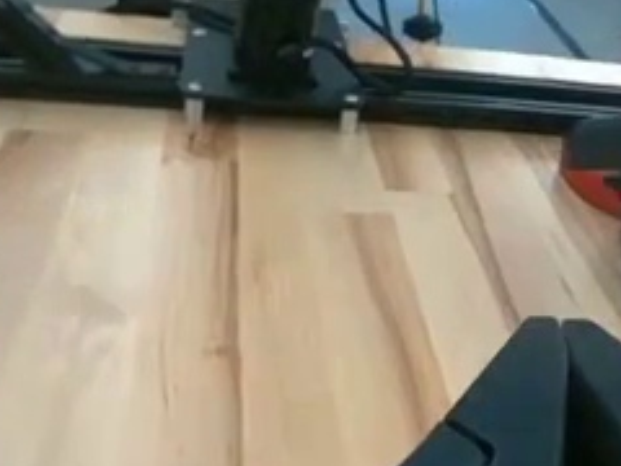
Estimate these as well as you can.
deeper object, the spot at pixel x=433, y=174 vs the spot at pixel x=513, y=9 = spot at pixel x=513, y=9
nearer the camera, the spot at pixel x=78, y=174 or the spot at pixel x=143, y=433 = spot at pixel x=143, y=433
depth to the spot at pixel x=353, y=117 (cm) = 61.6
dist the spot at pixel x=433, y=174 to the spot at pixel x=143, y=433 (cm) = 29.0
